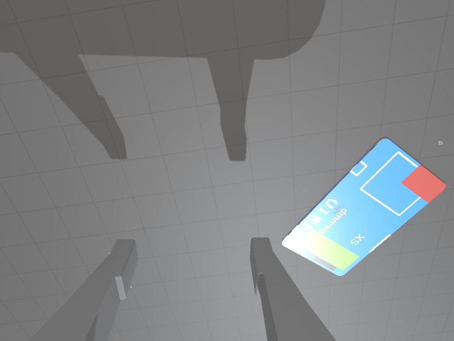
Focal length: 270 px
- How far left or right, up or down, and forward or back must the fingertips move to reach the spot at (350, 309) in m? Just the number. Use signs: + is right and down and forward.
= [0.108, 0.096, 0.038]
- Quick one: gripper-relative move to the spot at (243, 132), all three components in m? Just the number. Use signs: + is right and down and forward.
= [0.025, -0.043, 0.038]
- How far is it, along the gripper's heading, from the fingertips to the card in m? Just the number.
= 0.036
